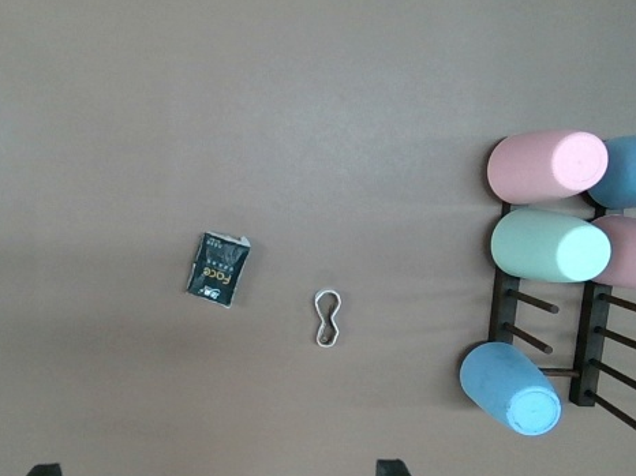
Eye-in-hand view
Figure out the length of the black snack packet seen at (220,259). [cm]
8 cm
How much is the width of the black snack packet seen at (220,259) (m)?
0.05 m
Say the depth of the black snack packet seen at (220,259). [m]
0.61 m
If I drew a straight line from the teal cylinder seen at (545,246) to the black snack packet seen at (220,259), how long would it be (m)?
0.34 m
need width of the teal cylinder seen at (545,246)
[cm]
7 cm
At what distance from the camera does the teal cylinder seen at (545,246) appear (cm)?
51 cm
